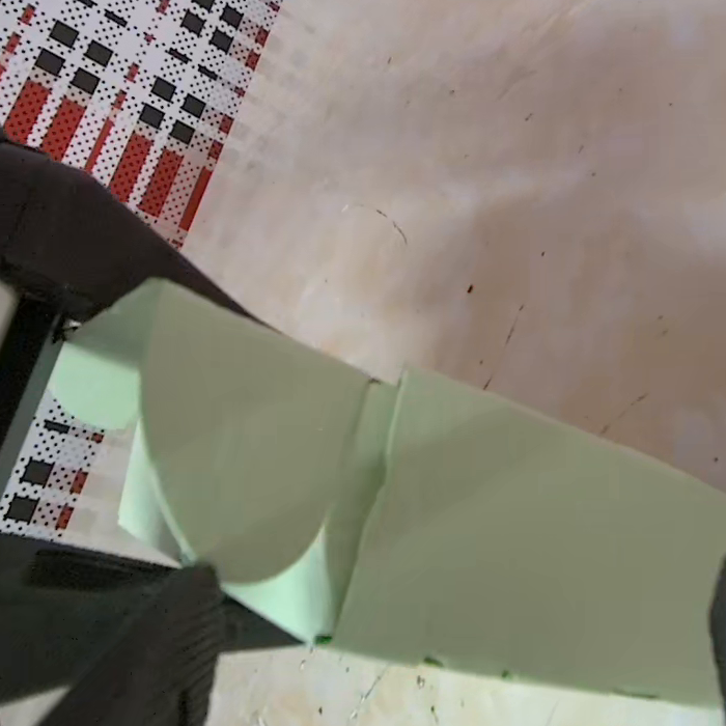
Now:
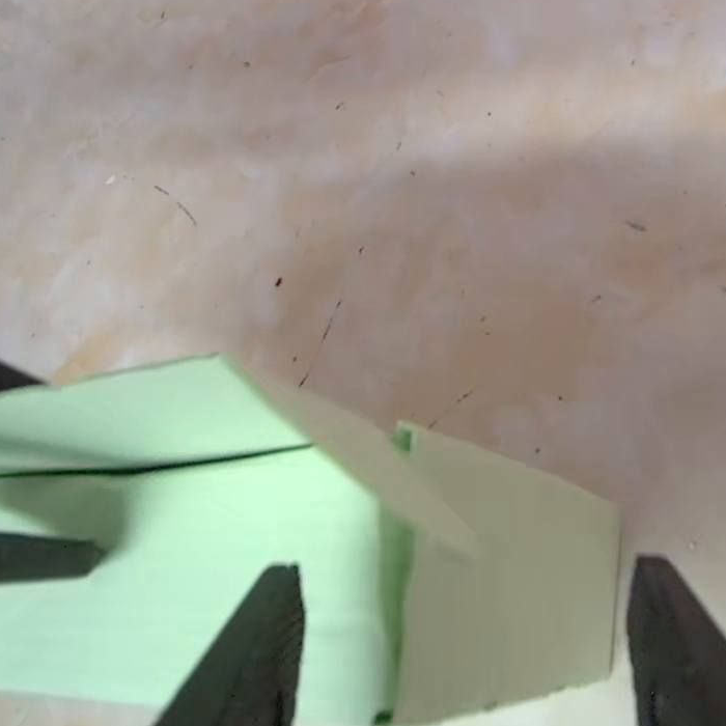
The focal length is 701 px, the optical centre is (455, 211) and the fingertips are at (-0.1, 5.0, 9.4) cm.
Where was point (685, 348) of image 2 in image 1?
out of view
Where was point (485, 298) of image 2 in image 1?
[663, 295]
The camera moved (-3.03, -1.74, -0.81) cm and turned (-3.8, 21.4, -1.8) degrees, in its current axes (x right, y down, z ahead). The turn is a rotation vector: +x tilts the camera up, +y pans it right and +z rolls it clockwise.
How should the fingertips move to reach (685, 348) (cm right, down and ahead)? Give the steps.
In image 1: out of view, so can't triangulate
Depth ≈ 19.9 cm
Right of the camera ≈ 6.5 cm
Down from the camera ≈ 3.7 cm
From the fingertips = (right, down, depth) - fingertips = (6.5, 3.7, 19.9) - (-0.1, 5.0, 9.4) = (6.6, -1.3, 10.5) cm
Between the fingers? no
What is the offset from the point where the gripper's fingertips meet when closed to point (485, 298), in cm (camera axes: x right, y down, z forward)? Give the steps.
In image 1: (663, 295)
Lens distortion: small
Without the rotation = (663, 295) rotated by (3.8, -21.4, 1.8) degrees = (393, 248)
Disparity in x = 393 - 485 = -92 px
Pixels from centre = 393 - 455 = -62 px
Depth = (focal length * move right - pixels from centre * move ahead) / disparity = (701 * (-3.03) - (-62) * (-0.81)) / (-92) = (-2124.03 - 50.22) / (-92) = -2174.25 / (-92) = 23.6 cm
Right of the camera ≈ 1.0 cm
Down from the camera ≈ 2.7 cm
From the fingertips = (right, down, depth) - fingertips = (1.0, 2.7, 23.6) - (-0.1, 5.0, 9.4) = (1.1, -2.3, 14.2) cm
Between the fingers? no
